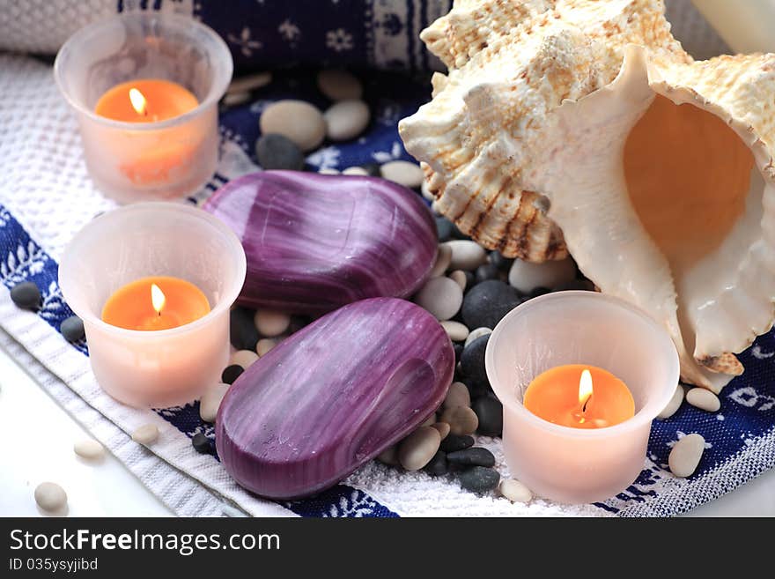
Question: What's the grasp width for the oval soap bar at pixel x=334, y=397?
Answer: about 4.9 centimeters

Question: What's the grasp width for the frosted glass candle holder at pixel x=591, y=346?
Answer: about 6.1 centimeters

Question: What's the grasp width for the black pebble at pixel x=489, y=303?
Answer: about 2.1 centimeters

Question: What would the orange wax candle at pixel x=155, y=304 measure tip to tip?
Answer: about 3.7 centimeters

